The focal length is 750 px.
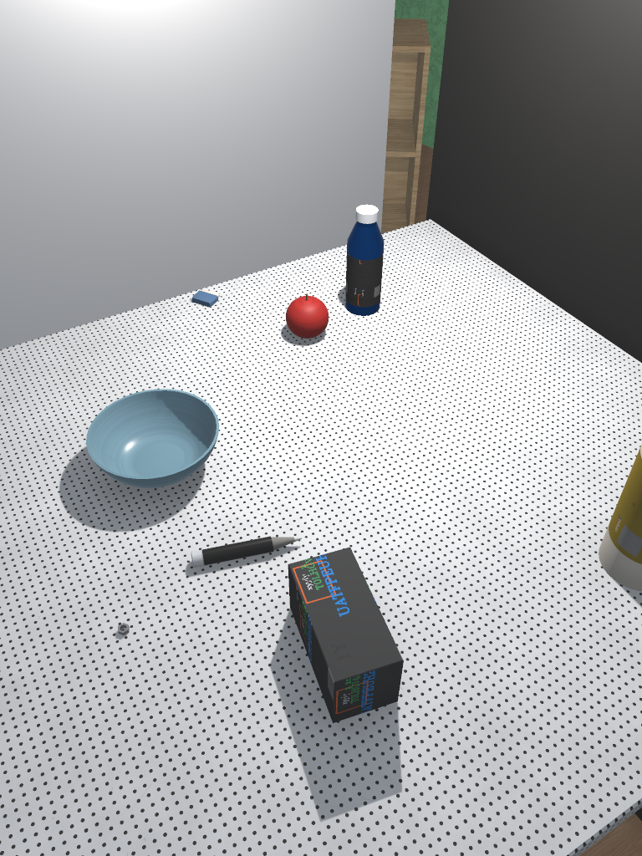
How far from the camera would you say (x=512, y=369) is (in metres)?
1.01

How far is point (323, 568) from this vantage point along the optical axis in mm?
686

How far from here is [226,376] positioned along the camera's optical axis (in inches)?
39.39

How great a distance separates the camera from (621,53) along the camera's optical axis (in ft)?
2.90

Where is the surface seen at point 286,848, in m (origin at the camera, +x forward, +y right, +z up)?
(0.580, -0.027, -0.324)

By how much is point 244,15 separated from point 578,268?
0.62 m

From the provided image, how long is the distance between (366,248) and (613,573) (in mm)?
531

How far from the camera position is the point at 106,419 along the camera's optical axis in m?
0.88

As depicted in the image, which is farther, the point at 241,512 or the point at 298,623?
the point at 241,512

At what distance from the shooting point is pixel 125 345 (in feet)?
3.45

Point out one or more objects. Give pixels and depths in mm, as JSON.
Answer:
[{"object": "plug", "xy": [206, 298], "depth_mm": 1123}, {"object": "box", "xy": [344, 634], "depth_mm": 636}]

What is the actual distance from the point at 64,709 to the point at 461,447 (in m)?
0.51

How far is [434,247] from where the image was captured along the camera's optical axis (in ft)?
4.11

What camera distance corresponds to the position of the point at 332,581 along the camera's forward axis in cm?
67.6

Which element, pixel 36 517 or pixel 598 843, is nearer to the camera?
pixel 36 517

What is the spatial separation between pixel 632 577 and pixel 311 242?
36.08 inches

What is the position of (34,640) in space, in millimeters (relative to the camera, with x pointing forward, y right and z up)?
(711, -271, -201)

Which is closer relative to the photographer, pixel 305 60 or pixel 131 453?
pixel 131 453
